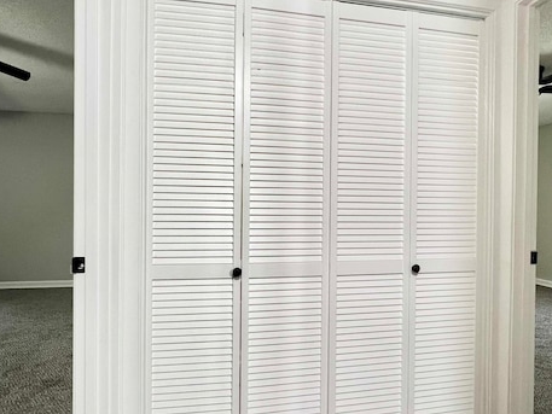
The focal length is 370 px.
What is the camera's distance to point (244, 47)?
1.52 metres

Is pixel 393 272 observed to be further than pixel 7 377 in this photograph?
No

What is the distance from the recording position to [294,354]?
1559mm

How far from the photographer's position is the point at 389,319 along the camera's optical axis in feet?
5.45

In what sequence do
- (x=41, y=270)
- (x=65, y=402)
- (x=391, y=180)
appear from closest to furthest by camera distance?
(x=391, y=180), (x=65, y=402), (x=41, y=270)

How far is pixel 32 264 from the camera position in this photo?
16.8 ft

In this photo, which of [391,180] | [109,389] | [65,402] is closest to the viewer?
[109,389]

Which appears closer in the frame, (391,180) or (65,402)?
(391,180)

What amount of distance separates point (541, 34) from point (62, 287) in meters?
5.97

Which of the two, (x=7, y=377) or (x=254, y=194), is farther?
(x=7, y=377)

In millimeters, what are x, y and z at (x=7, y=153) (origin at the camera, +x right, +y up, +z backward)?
(-3607, 713, -5010)

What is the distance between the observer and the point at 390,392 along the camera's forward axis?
1651mm

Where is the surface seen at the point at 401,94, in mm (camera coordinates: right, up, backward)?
(558, 498, -1672)

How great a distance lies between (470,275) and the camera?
68.9 inches

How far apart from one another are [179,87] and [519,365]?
1.88 meters

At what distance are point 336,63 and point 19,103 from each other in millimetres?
4681

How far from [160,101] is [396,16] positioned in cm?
109

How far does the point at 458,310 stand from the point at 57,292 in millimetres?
4869

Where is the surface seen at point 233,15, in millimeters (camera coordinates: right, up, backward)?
(-169, 768, -1506)

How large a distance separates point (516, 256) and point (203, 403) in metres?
1.48

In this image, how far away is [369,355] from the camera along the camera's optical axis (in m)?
1.63

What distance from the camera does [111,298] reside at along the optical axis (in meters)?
1.34

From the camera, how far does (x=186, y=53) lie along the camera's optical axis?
1472 millimetres
